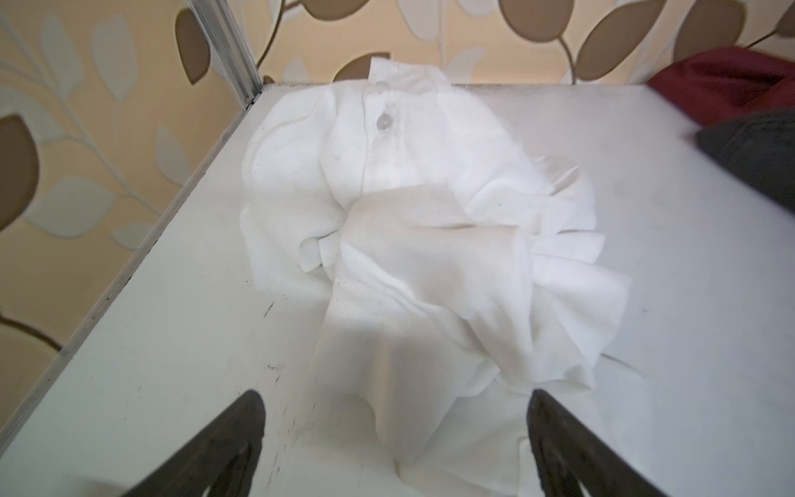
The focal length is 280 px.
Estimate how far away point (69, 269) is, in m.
0.265
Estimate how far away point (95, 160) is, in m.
0.279
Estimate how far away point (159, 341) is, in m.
0.217
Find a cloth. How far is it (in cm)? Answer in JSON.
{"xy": [398, 194], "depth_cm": 16.8}
